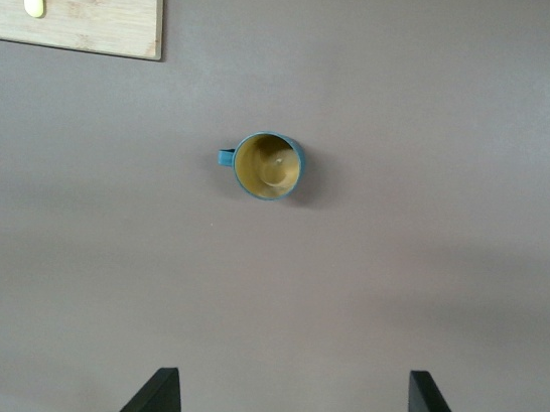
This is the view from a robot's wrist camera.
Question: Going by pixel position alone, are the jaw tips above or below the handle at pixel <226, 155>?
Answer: below

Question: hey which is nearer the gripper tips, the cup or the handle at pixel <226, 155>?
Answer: the handle

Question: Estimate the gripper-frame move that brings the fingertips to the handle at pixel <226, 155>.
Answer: left 0.107 m, up 0.123 m and forward 0.336 m

